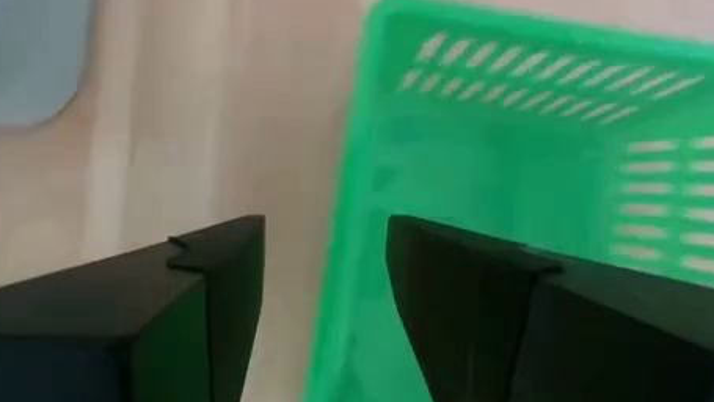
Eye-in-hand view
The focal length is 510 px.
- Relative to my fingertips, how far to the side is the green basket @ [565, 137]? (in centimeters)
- 8.8 centimeters right
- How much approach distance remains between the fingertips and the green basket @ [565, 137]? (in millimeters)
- approximately 70 millimeters
